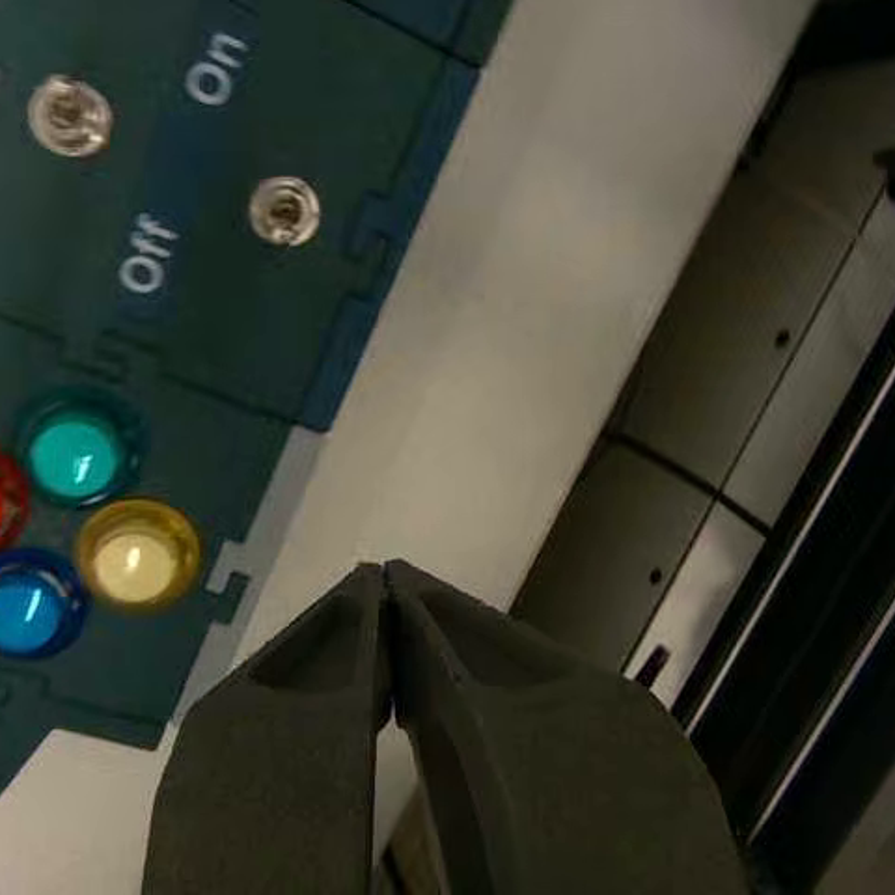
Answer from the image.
the bottom switch at x=284, y=209 width estimate - 1.8 cm
viewer distance to the bottom switch at x=284, y=209 - 20.1 cm
